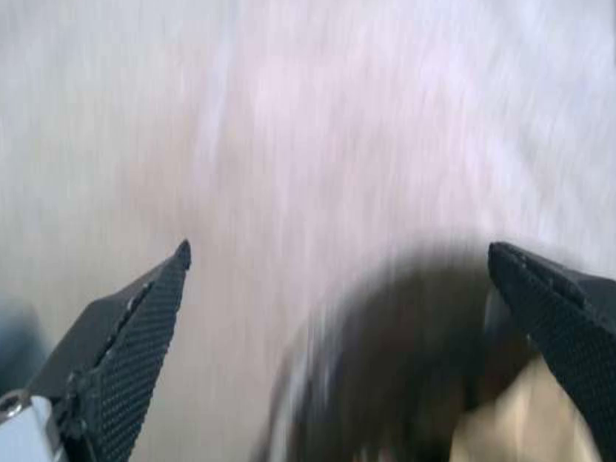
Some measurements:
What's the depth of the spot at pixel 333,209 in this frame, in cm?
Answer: Roughly 48.4 cm
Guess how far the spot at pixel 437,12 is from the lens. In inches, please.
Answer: Roughly 27.4 in
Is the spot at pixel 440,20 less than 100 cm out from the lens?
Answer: Yes
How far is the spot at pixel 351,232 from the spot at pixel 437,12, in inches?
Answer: Roughly 16.9 in
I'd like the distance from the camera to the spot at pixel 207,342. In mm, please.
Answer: Roughly 401 mm
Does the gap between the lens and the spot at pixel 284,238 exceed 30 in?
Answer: No
